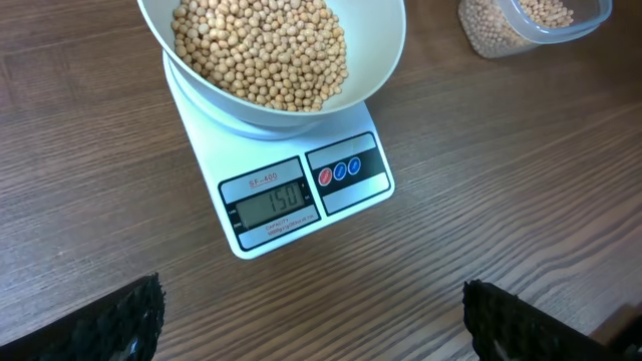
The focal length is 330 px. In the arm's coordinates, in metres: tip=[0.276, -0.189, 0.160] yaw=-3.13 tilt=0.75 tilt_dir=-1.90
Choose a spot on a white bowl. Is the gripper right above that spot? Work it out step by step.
White bowl: at (371, 18)
Going straight down, the gripper lands at: (256, 273)
Offset right in the picture ≈ 0.069 m
Offset up in the picture ≈ 0.191 m
Picture right, in the arm's axes = (cos(yaw), sin(yaw)) = (cos(-3.13), sin(-3.13)) = (-1.000, -0.012)
Picture up, in the arm's axes = (-sin(yaw), cos(yaw)) = (0.012, -1.000)
Move = offset right * picture right + offset up * picture up = 0.069 * (-1.000, -0.012) + 0.191 * (0.012, -1.000) = (-0.067, -0.192) m
Target = tip + move = (0.276, -0.189) + (-0.067, -0.192) = (0.209, -0.381) m
Length of the move = sqrt((-0.067)^2 + (-0.192)^2) = 0.203 m
Lined up (within 0.02 m)? 0.203 >= 0.02, so no
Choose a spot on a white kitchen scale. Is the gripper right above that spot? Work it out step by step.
White kitchen scale: at (295, 176)
Going straight down, the gripper lands at: (256, 273)
Offset right in the picture ≈ 0.025 m
Offset up in the picture ≈ 0.076 m
Picture right, in the arm's axes = (cos(yaw), sin(yaw)) = (cos(-3.13), sin(-3.13)) = (-1.000, -0.012)
Picture up, in the arm's axes = (-sin(yaw), cos(yaw)) = (0.012, -1.000)
Move = offset right * picture right + offset up * picture up = 0.025 * (-1.000, -0.012) + 0.076 * (0.012, -1.000) = (-0.024, -0.076) m
Target = tip + move = (0.276, -0.189) + (-0.024, -0.076) = (0.252, -0.265) m
Length of the move = sqrt((-0.024)^2 + (-0.076)^2) = 0.080 m
Lined up (within 0.02 m)? 0.080 >= 0.02, so no
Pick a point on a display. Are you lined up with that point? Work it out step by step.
Display: at (275, 202)
Going straight down, the gripper lands at: (256, 273)
Offset right in the picture ≈ 0.010 m
Offset up in the picture ≈ 0.055 m
Picture right, in the arm's axes = (cos(yaw), sin(yaw)) = (cos(-3.13), sin(-3.13)) = (-1.000, -0.012)
Picture up, in the arm's axes = (-sin(yaw), cos(yaw)) = (0.012, -1.000)
Move = offset right * picture right + offset up * picture up = 0.010 * (-1.000, -0.012) + 0.055 * (0.012, -1.000) = (-0.009, -0.055) m
Target = tip + move = (0.276, -0.189) + (-0.009, -0.055) = (0.267, -0.244) m
Length of the move = sqrt((-0.009)^2 + (-0.055)^2) = 0.056 m
Lined up (within 0.02 m)? 0.056 >= 0.02, so no
